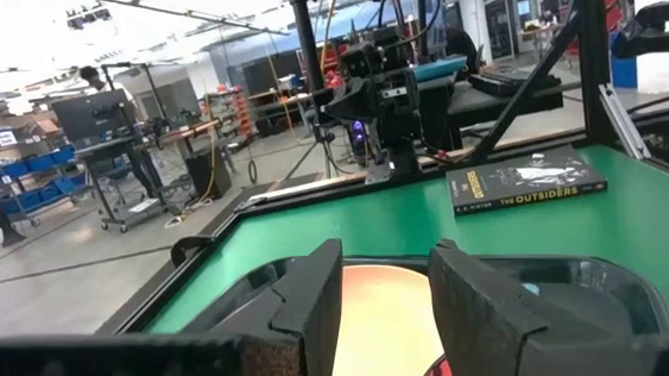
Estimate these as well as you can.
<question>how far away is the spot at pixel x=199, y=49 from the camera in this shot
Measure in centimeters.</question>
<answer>Approximately 589.0cm.</answer>
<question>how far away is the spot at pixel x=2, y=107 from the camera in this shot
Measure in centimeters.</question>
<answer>Approximately 513.9cm.</answer>
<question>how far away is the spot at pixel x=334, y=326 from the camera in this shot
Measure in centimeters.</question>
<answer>Approximately 8.8cm.</answer>
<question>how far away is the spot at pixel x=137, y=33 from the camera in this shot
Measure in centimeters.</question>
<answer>Approximately 555.5cm.</answer>
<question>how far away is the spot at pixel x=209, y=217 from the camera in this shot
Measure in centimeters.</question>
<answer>Approximately 442.3cm.</answer>
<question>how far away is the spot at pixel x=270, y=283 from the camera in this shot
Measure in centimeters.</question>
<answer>Approximately 54.6cm.</answer>
